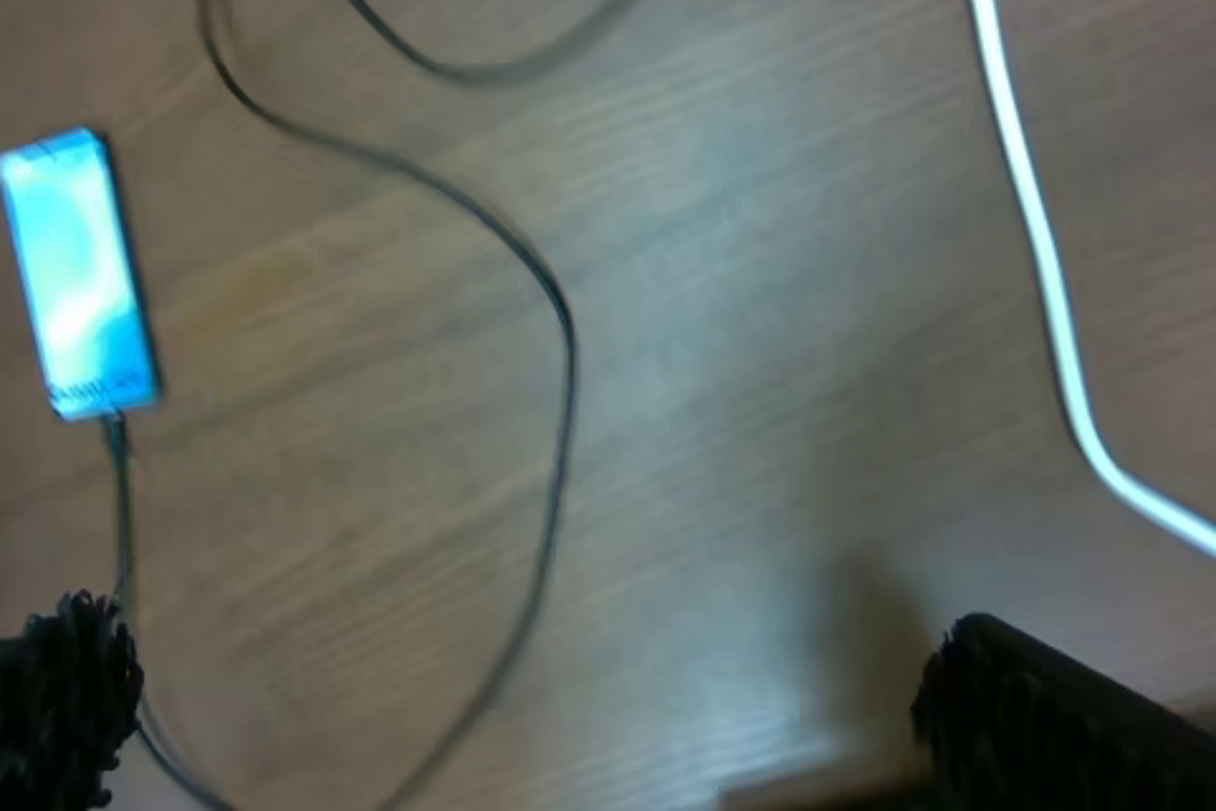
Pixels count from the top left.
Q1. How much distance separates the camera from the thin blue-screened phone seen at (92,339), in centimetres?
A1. 47.2 cm from the camera.

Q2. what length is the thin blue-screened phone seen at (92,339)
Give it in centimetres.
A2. close to 16.0 cm

